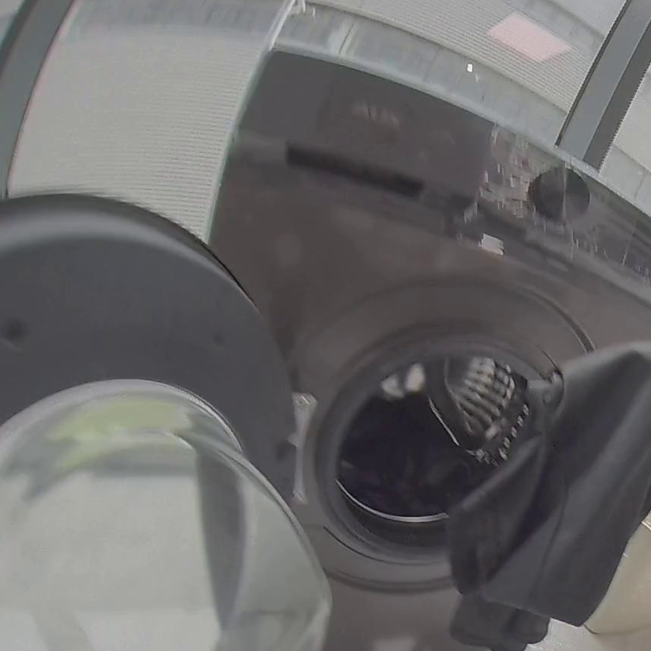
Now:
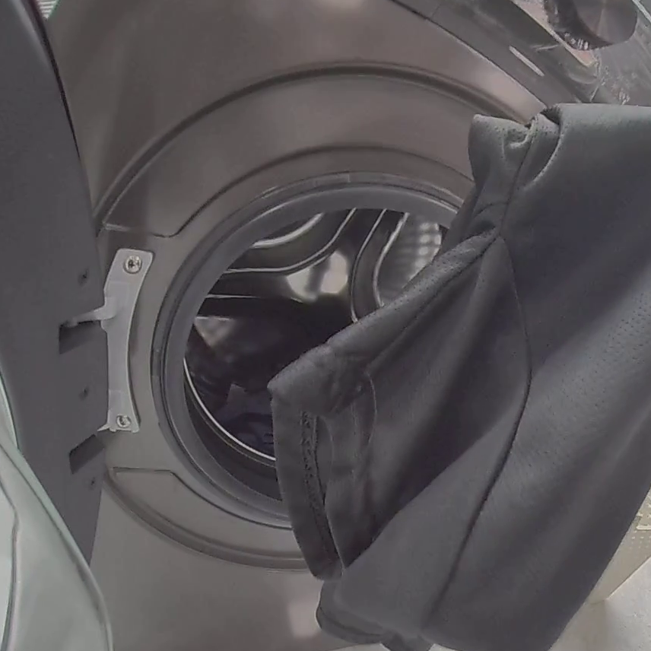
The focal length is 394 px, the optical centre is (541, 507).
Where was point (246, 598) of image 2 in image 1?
[368, 616]
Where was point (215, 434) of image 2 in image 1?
[348, 501]
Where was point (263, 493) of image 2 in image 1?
[386, 539]
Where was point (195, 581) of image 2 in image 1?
[333, 603]
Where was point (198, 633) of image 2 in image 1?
[328, 645]
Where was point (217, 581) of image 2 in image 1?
[348, 603]
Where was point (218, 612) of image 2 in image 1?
[346, 628]
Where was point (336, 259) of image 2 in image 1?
[414, 365]
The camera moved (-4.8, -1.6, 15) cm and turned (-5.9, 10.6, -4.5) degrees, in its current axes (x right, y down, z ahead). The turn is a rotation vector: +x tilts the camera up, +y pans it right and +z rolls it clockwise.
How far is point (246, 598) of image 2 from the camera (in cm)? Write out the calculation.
Match in image 1: (368, 616)
Lens distortion: too large to triangulate
Depth ≈ 37.8 cm
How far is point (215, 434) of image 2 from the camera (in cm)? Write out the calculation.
Match in image 1: (348, 501)
Lens distortion: too large to triangulate
Depth ≈ 29.4 cm
